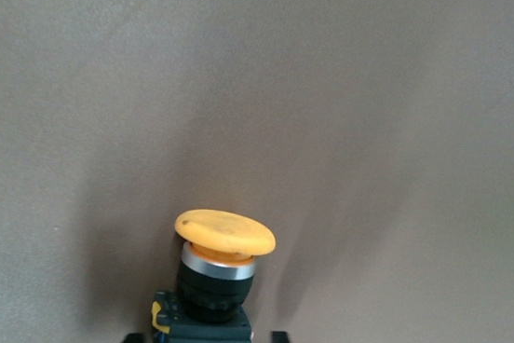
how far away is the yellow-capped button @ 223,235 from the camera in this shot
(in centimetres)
12.2 centimetres
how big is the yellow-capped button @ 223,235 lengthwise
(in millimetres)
36 millimetres
